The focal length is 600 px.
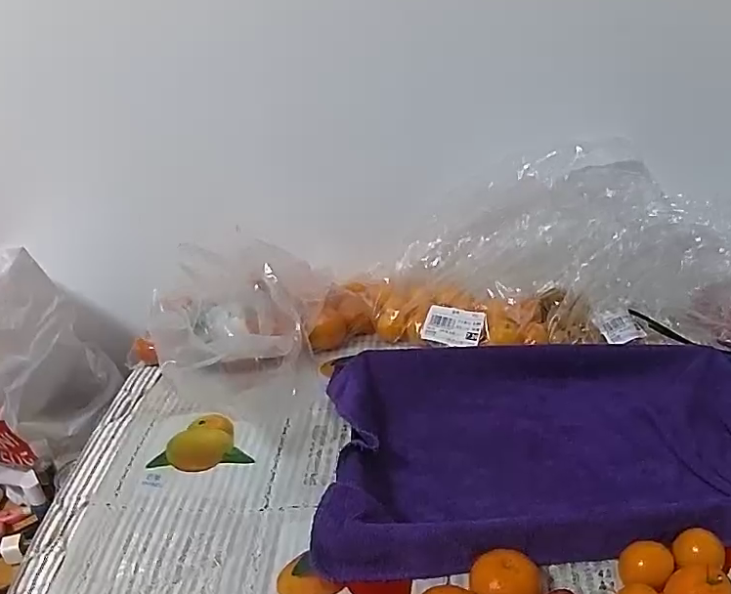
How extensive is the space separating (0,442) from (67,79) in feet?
1.338

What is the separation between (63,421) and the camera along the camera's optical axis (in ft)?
1.967

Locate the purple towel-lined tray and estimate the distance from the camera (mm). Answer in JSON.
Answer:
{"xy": [571, 434], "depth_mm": 435}

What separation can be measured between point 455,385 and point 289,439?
145 millimetres

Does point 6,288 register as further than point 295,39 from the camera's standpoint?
No

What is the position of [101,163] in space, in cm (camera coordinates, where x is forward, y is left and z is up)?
(65.2, 31.5, 16.9)

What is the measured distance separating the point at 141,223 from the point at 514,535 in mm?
552

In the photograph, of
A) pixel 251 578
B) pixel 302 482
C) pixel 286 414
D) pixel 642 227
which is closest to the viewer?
pixel 251 578

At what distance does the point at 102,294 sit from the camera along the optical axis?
2.332ft

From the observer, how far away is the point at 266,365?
56.2 centimetres

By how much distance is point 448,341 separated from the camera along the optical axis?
56.2cm

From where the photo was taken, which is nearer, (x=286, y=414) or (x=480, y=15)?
(x=286, y=414)

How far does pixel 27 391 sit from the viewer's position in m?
0.561

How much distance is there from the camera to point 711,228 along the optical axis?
0.585 meters

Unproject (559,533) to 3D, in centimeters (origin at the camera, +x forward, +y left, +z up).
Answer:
(31.2, -11.0, -13.5)

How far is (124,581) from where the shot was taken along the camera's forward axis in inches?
13.34

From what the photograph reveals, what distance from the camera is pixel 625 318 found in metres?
0.542

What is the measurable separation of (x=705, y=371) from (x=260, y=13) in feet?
1.855
